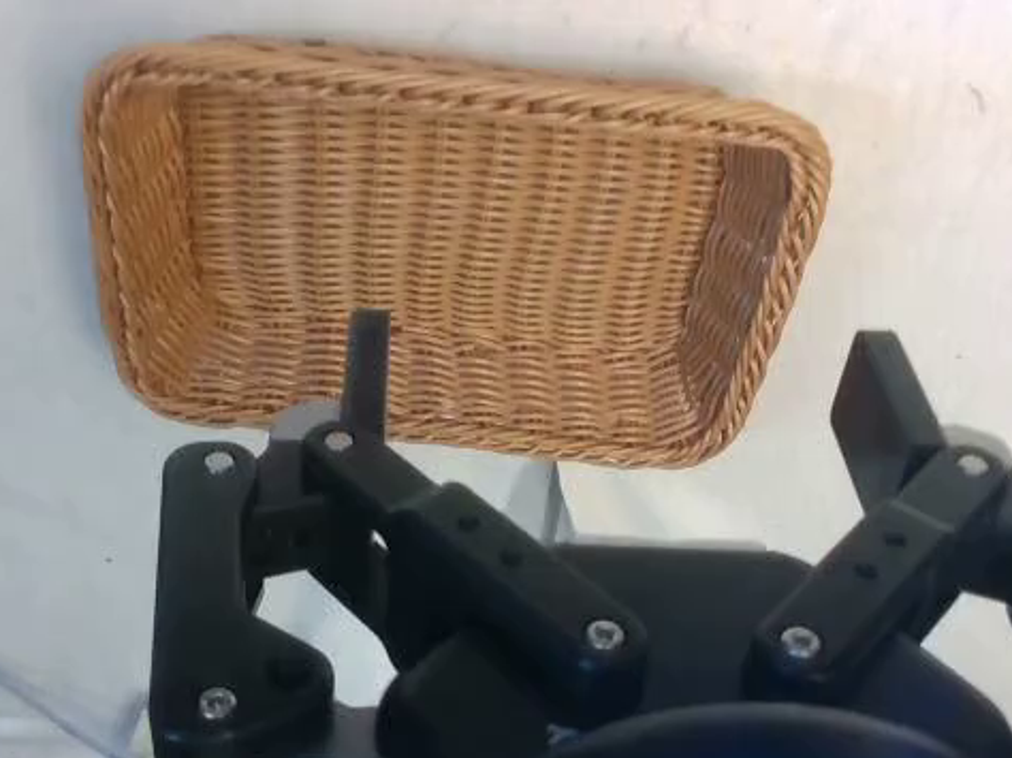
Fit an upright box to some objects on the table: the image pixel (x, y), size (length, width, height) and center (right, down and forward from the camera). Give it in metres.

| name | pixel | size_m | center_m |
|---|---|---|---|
| brown wicker basket | [564, 267] | [0.291, 0.183, 0.069] | [-0.026, -0.058, 0.584] |

